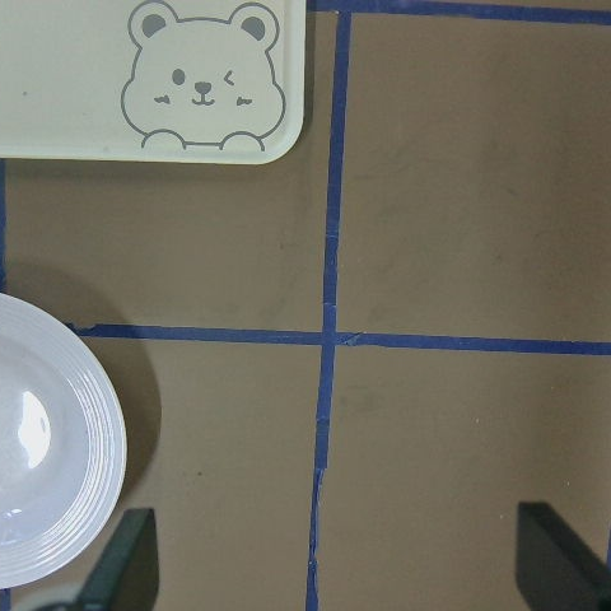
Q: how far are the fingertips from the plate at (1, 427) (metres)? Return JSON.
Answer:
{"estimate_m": 0.367}
